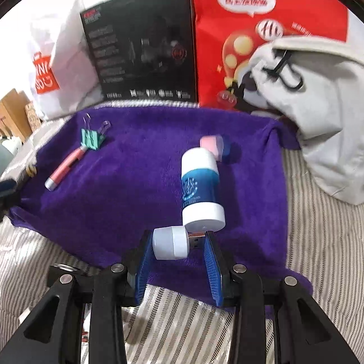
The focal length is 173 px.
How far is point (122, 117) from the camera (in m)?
0.243
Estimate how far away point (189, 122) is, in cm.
22.1
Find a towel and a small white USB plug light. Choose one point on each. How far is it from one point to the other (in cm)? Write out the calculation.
Towel: at (125, 180), depth ~ 19.7 cm
Small white USB plug light: at (172, 243), depth ~ 10.6 cm
Difference across the image ~ 7.5 cm
Depth difference = 19.7 - 10.6 = 9.1 cm
Total distance = sqrt(difference across the image**2 + depth difference**2) = sqrt(7.5**2 + 9.1**2) = 11.8 cm
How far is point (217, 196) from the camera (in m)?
0.140
